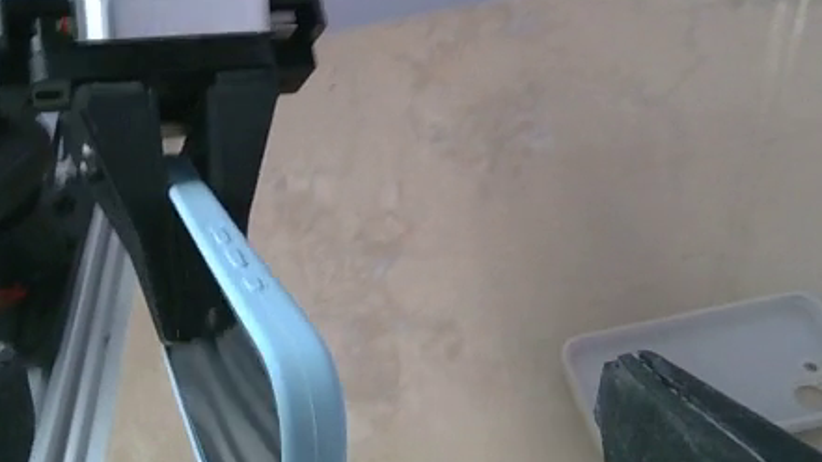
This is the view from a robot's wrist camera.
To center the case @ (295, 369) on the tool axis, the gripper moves 4 mm to the left and 22 mm down.
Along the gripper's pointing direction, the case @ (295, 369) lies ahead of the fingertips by 27 mm.
